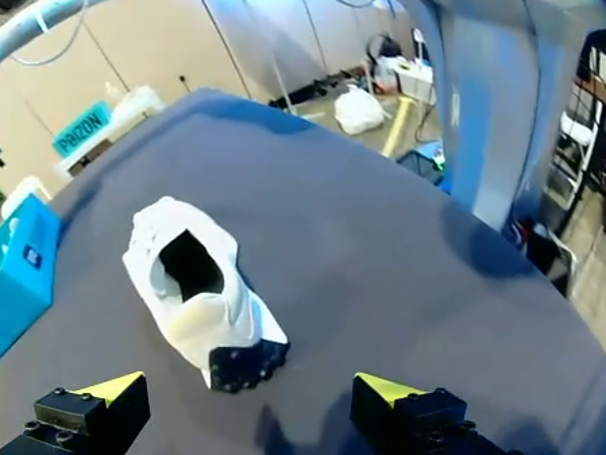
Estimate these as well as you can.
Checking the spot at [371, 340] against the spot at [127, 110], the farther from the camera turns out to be the spot at [127, 110].
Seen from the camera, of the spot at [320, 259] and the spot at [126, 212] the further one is the spot at [126, 212].
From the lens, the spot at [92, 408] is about 52 mm away.
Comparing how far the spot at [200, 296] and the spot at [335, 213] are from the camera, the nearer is the spot at [200, 296].
